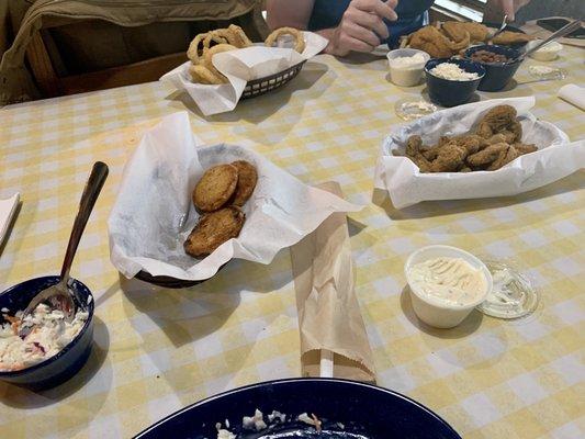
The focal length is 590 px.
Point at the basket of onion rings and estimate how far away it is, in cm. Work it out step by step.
Pixel: (240, 66)
Opposite edges: (161, 79), (326, 42)
Span in pixels = sqrt((326 - 161)^2 + (79 - 42)^2) = 169 px
Physical span ≈ 25.5 cm
Depth = focal length * physical span / span in pixels = 590 * 25.5 / 169 = 89.0 cm
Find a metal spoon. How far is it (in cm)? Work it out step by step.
Pixel: (80, 221)
Opposite edges: (21, 335), (102, 164)
Span in pixels = sqrt((102 - 21)^2 + (335 - 164)^2) = 189 px
Physical span ≈ 17.4 cm
Depth = focal length * physical span / span in pixels = 590 * 17.4 / 189 = 54.3 cm
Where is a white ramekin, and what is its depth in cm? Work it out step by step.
Pixel: (435, 304)
Opposite edges: (441, 327), (445, 246)
Span in pixels = sqrt((445 - 441)^2 + (327 - 246)^2) = 81 px
Physical span ≈ 7.4 cm
Depth = focal length * physical span / span in pixels = 590 * 7.4 / 81 = 53.9 cm
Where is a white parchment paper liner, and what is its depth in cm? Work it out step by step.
Pixel: (176, 215)
Opposite edges: (114, 204), (360, 206)
Span in pixels = sqrt((360 - 114)^2 + (206 - 204)^2) = 246 px
Physical span ≈ 26.3 cm
Depth = focal length * physical span / span in pixels = 590 * 26.3 / 246 = 63.1 cm
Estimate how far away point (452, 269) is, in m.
0.557
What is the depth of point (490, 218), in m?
0.669
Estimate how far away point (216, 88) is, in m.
0.871
